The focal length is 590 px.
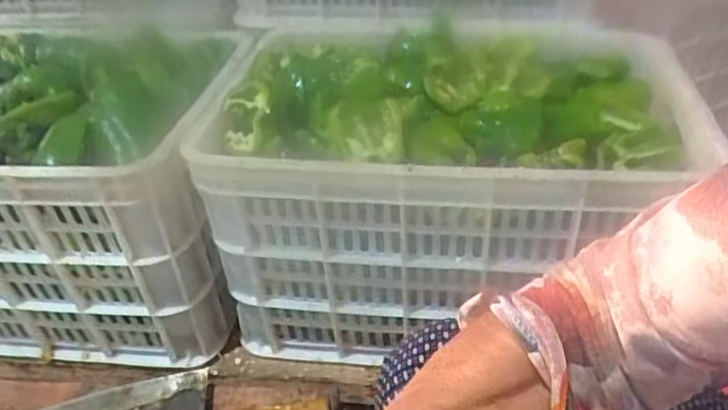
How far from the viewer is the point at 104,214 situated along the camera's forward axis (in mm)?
604

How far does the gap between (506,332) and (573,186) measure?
25.8 centimetres

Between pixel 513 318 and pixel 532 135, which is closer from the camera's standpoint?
pixel 513 318

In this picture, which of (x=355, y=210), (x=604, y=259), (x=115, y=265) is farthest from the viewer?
(x=115, y=265)

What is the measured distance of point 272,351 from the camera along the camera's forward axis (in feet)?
2.41

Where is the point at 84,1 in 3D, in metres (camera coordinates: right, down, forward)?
(-0.435, -0.316, 0.966)

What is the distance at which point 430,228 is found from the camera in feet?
1.89

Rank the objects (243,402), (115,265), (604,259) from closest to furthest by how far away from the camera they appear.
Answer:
(604,259)
(243,402)
(115,265)

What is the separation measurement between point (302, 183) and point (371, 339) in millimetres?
240

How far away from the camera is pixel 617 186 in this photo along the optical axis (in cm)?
50.6

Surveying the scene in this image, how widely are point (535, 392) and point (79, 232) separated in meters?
0.52

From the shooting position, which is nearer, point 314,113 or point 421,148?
point 421,148

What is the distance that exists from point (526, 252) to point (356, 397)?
0.930 ft

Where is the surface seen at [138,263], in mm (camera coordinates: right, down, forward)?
(-236, 62, 635)

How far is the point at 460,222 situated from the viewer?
56.7cm

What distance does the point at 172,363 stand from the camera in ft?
2.43

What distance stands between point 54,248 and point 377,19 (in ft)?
1.71

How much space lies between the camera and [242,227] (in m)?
0.61

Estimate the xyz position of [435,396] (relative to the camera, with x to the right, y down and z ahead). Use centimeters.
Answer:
(3.3, 8.9, 27.1)

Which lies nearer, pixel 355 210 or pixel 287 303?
pixel 355 210

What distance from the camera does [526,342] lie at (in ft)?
0.92

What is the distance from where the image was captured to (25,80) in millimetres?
723

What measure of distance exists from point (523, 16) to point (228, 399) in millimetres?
642
